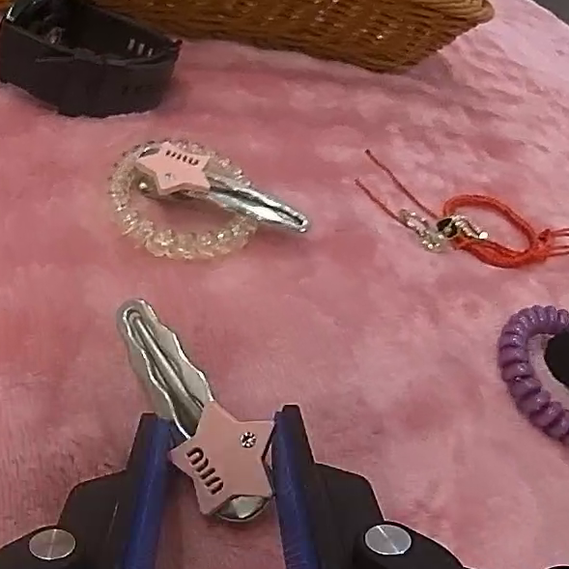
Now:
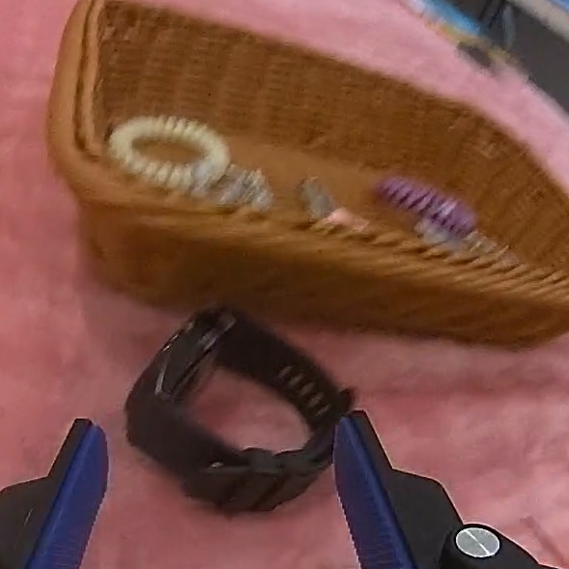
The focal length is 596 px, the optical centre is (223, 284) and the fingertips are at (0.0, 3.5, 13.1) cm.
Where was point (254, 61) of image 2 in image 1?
out of view
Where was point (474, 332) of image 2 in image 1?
[326, 44]
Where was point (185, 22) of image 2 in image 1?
out of view
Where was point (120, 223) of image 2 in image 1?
out of view
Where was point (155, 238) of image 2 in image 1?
out of view
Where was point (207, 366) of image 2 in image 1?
[61, 32]
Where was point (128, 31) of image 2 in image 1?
out of view
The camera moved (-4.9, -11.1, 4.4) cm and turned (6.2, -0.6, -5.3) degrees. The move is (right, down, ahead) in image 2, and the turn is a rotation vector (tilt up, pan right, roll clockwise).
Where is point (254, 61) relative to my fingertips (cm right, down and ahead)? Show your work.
Match in image 1: out of view, so can't triangulate
Depth by eye ≈ 31.4 cm
Right of the camera ≈ 1.7 cm
Down from the camera ≈ -12.4 cm
Offset = (right, down, depth) − fingertips = (1.7, -12.4, 31.4) − (0.0, 3.5, 13.1) = (1.7, -15.9, 18.3) cm
Between the fingers? no
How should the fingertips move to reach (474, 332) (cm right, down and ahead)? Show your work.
Match in image 1: (326, 44)
Lens distortion: too large to triangulate
Depth by eye ≈ 25.7 cm
Right of the camera ≈ 11.6 cm
Down from the camera ≈ 2.2 cm
Offset = (right, down, depth) − fingertips = (11.6, 2.2, 25.7) − (0.0, 3.5, 13.1) = (11.6, -1.3, 12.6) cm
Between the fingers? no
